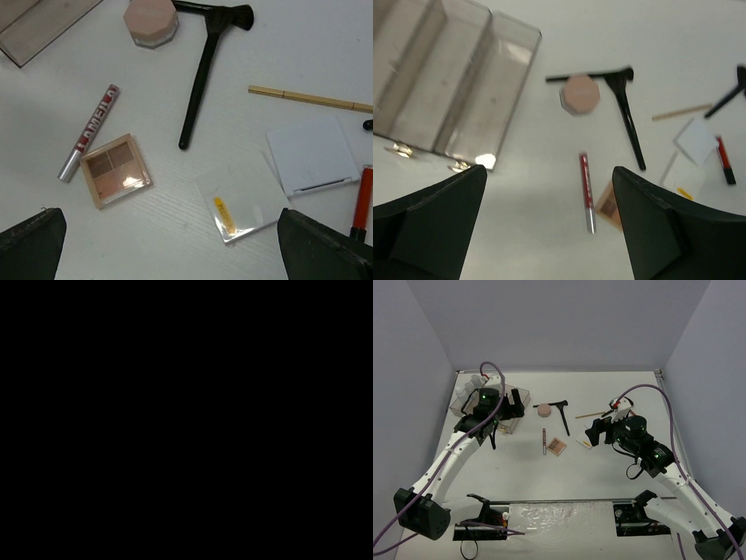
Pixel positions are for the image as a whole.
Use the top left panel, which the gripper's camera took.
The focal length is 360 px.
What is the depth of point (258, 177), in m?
0.367
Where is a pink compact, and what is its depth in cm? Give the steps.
Position in the image: (149, 21)
Endpoints: (128, 30), (176, 10)
Size in pixels = sqrt((176 - 128)^2 + (30 - 10)^2) = 52 px
Actual size ≈ 6.4 cm
Depth = focal length * actual size / size in pixels = 360 * 6.4 / 52 = 44.3 cm
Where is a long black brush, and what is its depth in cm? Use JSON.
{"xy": [201, 86], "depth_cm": 41.5}
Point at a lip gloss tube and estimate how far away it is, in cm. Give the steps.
Position in the image: (91, 131)
Endpoints: (62, 181), (116, 86)
Size in pixels = sqrt((116 - 62)^2 + (181 - 86)^2) = 109 px
Actual size ≈ 13.2 cm
Depth = focal length * actual size / size in pixels = 360 * 13.2 / 109 = 43.6 cm
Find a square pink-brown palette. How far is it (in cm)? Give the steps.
Position in the image: (115, 170)
Endpoints: (88, 184), (141, 158)
Size in pixels = sqrt((141 - 88)^2 + (184 - 158)^2) = 59 px
Actual size ≈ 6.9 cm
Depth = focal length * actual size / size in pixels = 360 * 6.9 / 59 = 42.1 cm
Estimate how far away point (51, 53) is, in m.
0.490
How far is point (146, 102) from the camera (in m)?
0.435
